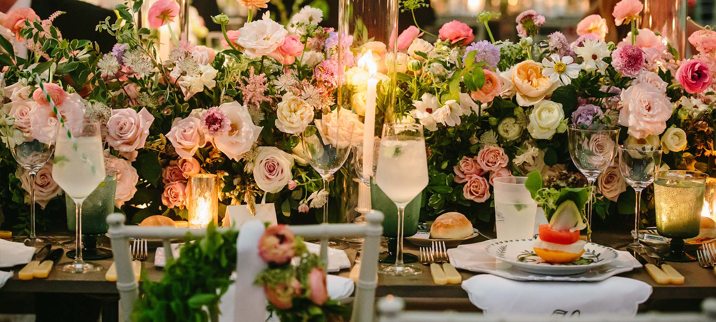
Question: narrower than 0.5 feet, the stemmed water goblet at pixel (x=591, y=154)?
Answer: yes

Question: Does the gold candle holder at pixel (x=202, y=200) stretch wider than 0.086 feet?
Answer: yes

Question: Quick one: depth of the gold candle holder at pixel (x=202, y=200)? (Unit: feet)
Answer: 5 feet

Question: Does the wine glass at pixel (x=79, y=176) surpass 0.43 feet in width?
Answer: no

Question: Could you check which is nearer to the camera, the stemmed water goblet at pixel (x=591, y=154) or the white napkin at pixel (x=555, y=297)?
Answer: the white napkin

